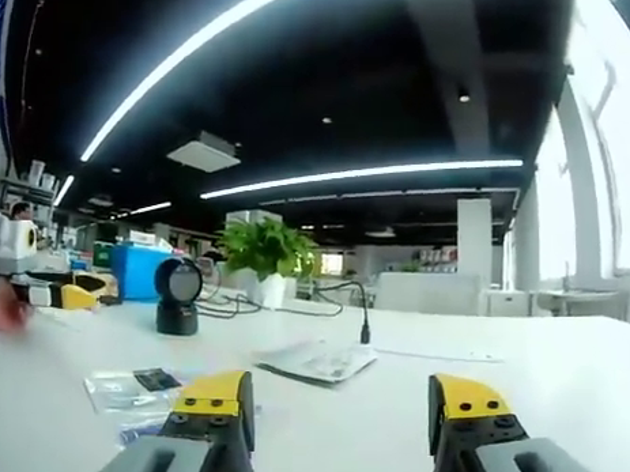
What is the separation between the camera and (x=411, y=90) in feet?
8.367

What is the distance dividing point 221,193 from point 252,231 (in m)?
4.665

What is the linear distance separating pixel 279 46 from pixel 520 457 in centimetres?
284.1

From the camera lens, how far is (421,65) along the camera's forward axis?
2.196 metres

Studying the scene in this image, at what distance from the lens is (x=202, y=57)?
2353mm

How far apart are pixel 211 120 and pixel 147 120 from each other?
103.6 centimetres

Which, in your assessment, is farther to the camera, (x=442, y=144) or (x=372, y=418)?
(x=442, y=144)

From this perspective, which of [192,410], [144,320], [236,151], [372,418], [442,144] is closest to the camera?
[192,410]

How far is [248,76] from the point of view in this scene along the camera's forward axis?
8.704 feet

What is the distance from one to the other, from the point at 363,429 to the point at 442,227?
214.35 inches

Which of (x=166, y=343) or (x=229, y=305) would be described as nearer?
(x=166, y=343)

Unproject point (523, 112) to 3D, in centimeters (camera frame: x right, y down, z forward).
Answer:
(222.1, -139.3, 234.0)

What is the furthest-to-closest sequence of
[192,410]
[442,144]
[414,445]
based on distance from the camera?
[442,144] > [414,445] > [192,410]

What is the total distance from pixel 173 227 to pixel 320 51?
4.881 metres

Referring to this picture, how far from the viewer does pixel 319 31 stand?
6.609 feet

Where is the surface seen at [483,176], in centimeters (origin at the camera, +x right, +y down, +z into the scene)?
(273.9, -100.8, 409.5)

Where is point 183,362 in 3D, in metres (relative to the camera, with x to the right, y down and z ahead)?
(-0.179, 0.163, 0.327)

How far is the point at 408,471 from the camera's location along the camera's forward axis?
0.136 metres

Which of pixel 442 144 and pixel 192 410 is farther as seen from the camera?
pixel 442 144

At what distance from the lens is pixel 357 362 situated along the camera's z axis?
359mm

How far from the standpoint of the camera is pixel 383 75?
7.992ft

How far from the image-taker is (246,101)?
10.091 ft

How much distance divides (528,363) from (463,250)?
5.070 metres
